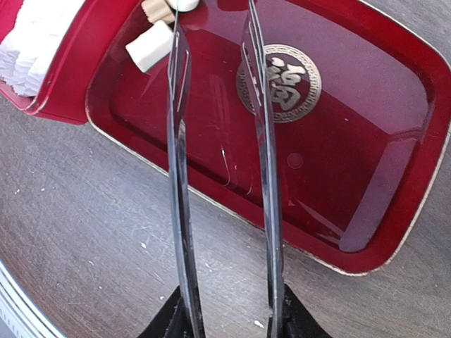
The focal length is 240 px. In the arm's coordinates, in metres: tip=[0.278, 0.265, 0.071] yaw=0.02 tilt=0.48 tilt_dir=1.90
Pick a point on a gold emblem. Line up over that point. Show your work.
Gold emblem: at (290, 70)
Spot straight below the gripper: (247, 252)
Gap right in the image ≈ 0.032 m
Gap up in the image ≈ 0.119 m
Image right, in the arm's axes = (cos(yaw), sin(yaw)) = (cos(0.02), sin(0.02)) = (1.000, 0.020)
Image up, in the arm's axes = (-sin(yaw), cos(yaw)) = (-0.020, 1.000)
Move = gap right · image right + gap up · image up = 0.032 · (1.000, 0.020) + 0.119 · (-0.020, 1.000) = (0.030, 0.120) m
Target = tip + move = (0.278, 0.265) + (0.030, 0.120) = (0.308, 0.385) m
Distance to move = √(0.030² + 0.120²) = 0.124 m
Already lined up (within 0.02 m)? 0.124 ≥ 0.02, so no
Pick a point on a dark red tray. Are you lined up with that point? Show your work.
Dark red tray: at (362, 153)
Spot straight below the gripper: (247, 252)
Gap right in the image ≈ 0.077 m
Gap up in the image ≈ 0.063 m
Image right, in the arm's axes = (cos(yaw), sin(yaw)) = (cos(0.02), sin(0.02)) = (1.000, 0.020)
Image up, in the arm's axes = (-sin(yaw), cos(yaw)) = (-0.020, 1.000)
Move = gap right · image right + gap up · image up = 0.077 · (1.000, 0.020) + 0.063 · (-0.020, 1.000) = (0.076, 0.065) m
Target = tip + move = (0.278, 0.265) + (0.076, 0.065) = (0.354, 0.330) m
Distance to move = √(0.076² + 0.065²) = 0.100 m
Lined up (within 0.02 m)? 0.100 ≥ 0.02, so no
